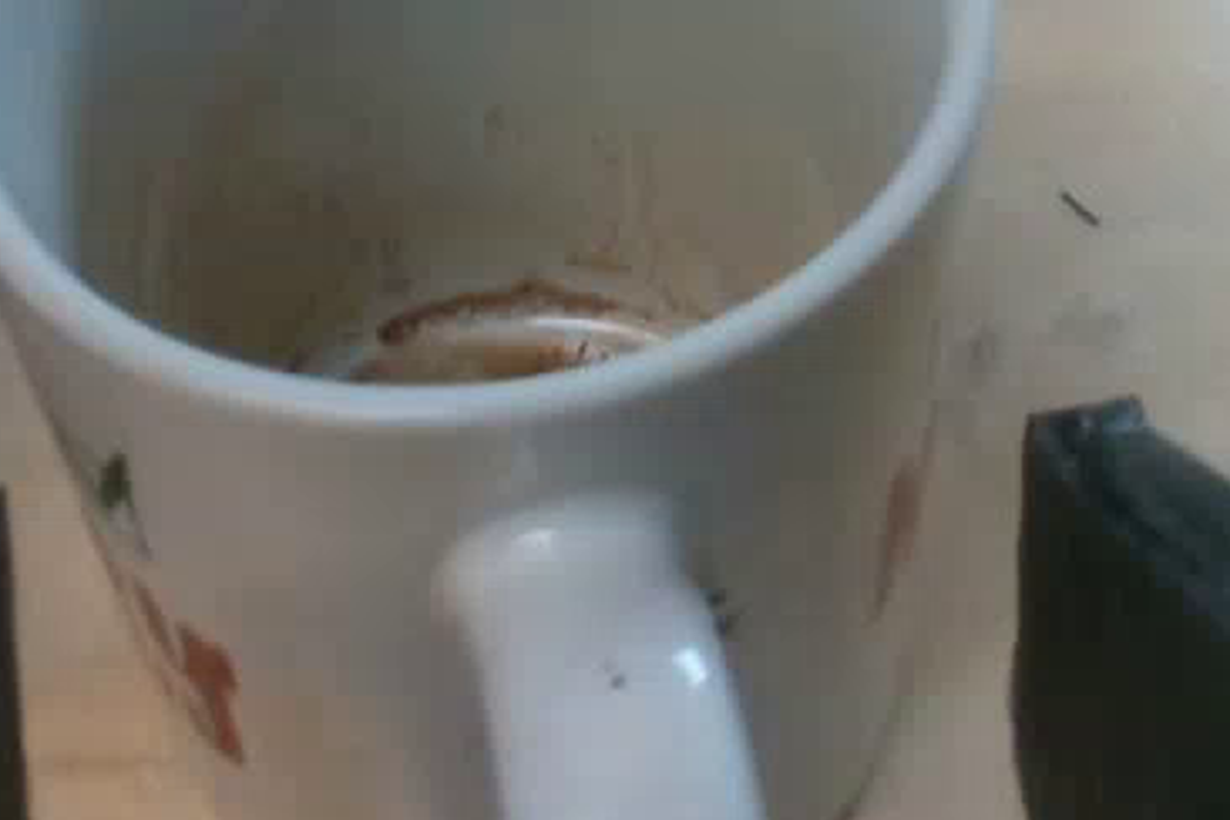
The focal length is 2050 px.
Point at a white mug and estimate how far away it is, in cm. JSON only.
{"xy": [566, 5], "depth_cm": 20.8}
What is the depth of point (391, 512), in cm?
14.1
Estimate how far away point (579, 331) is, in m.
0.241
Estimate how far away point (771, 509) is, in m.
0.152
